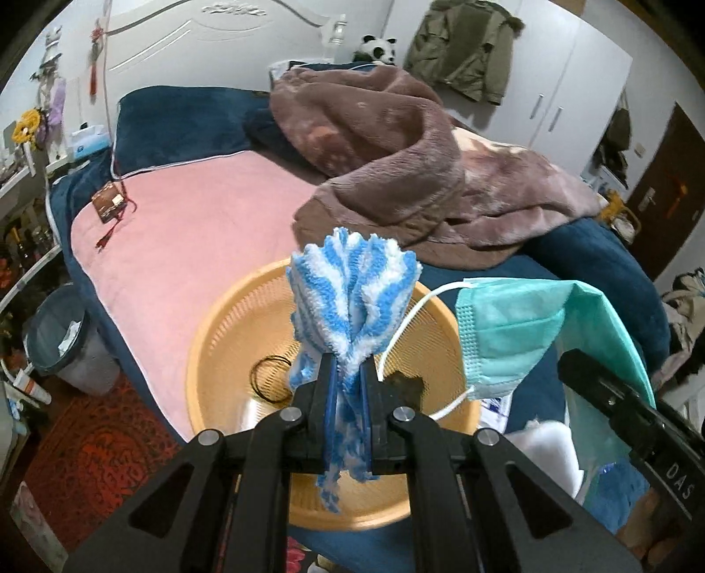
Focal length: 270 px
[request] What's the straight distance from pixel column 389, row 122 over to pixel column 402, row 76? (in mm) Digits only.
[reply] 559
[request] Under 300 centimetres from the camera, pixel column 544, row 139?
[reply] Yes.
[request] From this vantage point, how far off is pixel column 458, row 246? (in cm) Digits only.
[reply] 53.1
